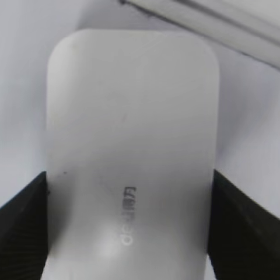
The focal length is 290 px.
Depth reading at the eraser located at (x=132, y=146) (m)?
0.103 metres.
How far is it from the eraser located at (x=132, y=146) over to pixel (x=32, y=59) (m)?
0.085 metres.
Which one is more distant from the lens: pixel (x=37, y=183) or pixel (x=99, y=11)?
Pixel (x=99, y=11).
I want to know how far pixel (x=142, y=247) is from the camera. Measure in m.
0.108 metres.
